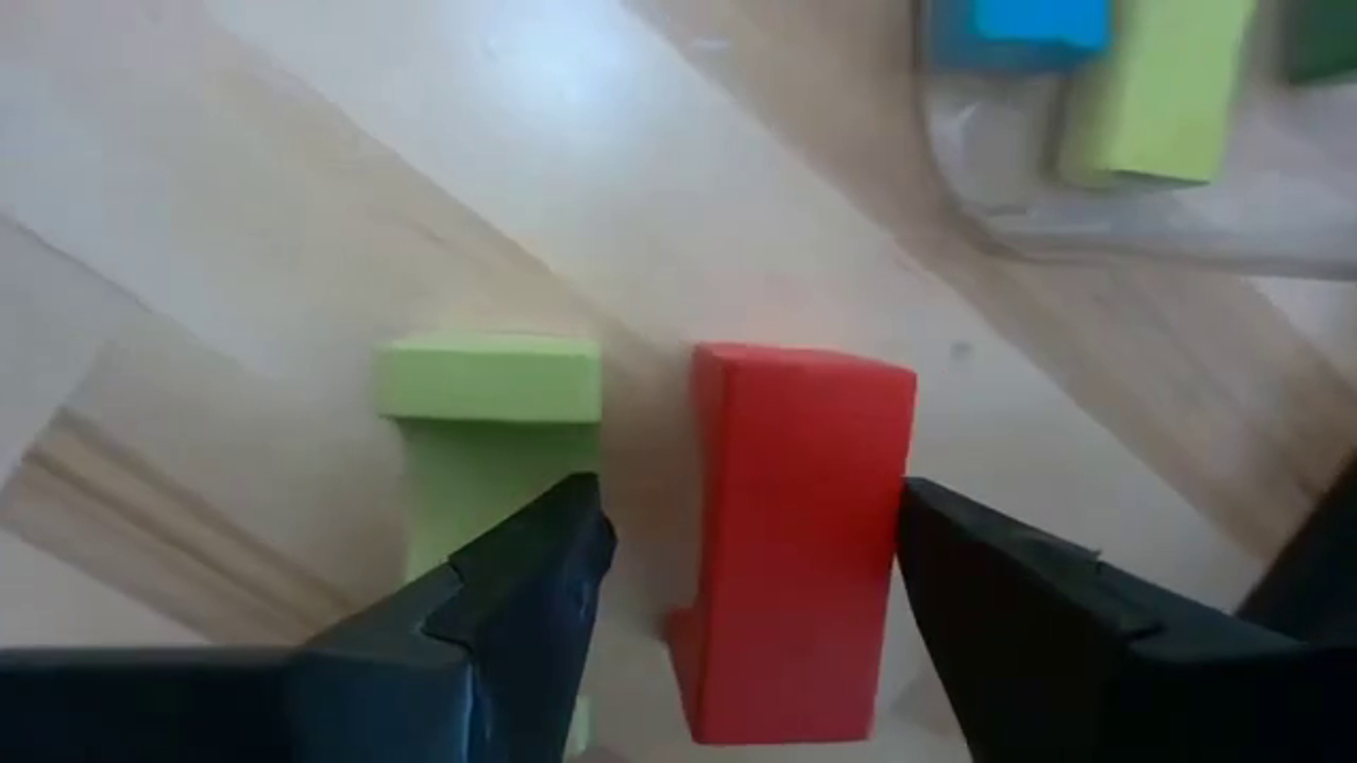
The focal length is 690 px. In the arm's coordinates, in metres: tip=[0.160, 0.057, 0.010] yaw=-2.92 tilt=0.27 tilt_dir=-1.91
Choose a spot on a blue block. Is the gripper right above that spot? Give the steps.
Blue block: pixel (991, 34)
Going straight down, the gripper lands at: (754, 504)
Gap right in the picture ≈ 0.038 m
Gap up in the picture ≈ 0.073 m
Picture right, in the arm's axes = (cos(yaw), sin(yaw)) = (cos(-2.92), sin(-2.92)) = (-0.976, -0.220)
Picture up, in the arm's axes = (-sin(yaw), cos(yaw)) = (0.220, -0.976)
Move = gap right × picture right + gap up × picture up = 0.038 × (-0.976, -0.220) + 0.073 × (0.220, -0.976) = (-0.021, -0.080) m
Goal = tip + move = (0.160, 0.057) + (-0.021, -0.080) = (0.139, -0.023) m
Distance to move = √((-0.021)² + (-0.080)²) = 0.083 m
Lined up (within 0.02 m)? 0.083 ≥ 0.02, so no
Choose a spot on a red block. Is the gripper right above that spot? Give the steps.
Red block: pixel (802, 410)
Going straight down, the gripper lands at: (754, 504)
Gap right in the picture ≈ 0.005 m
Gap up in the picture ≈ 0.016 m
Picture right, in the arm's axes = (cos(yaw), sin(yaw)) = (cos(-2.92), sin(-2.92)) = (-0.976, -0.220)
Picture up, in the arm's axes = (-sin(yaw), cos(yaw)) = (0.220, -0.976)
Move = gap right × picture right + gap up × picture up = 0.005 × (-0.976, -0.220) + 0.016 × (0.220, -0.976) = (-0.001, -0.017) m
Goal = tip + move = (0.160, 0.057) + (-0.001, -0.017) = (0.159, 0.040) m
Distance to move = √((-0.001)² + (-0.017)²) = 0.017 m
Lined up (within 0.02 m)? 0.017 < 0.02, so yes
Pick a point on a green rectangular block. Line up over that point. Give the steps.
Green rectangular block: pixel (1152, 98)
Going straight down, the gripper lands at: (754, 504)
Gap right in the picture ≈ 0.068 m
Gap up in the picture ≈ 0.066 m
Picture right, in the arm's axes = (cos(yaw), sin(yaw)) = (cos(-2.92), sin(-2.92)) = (-0.976, -0.220)
Picture up, in the arm's axes = (-sin(yaw), cos(yaw)) = (0.220, -0.976)
Move = gap right × picture right + gap up × picture up = 0.068 × (-0.976, -0.220) + 0.066 × (0.220, -0.976) = (-0.052, -0.079) m
Goal = tip + move = (0.160, 0.057) + (-0.052, -0.079) = (0.108, -0.022) m
Distance to move = √((-0.052)² + (-0.079)²) = 0.095 m
Lined up before moving (within 0.02 m)? 0.095 ≥ 0.02, so no
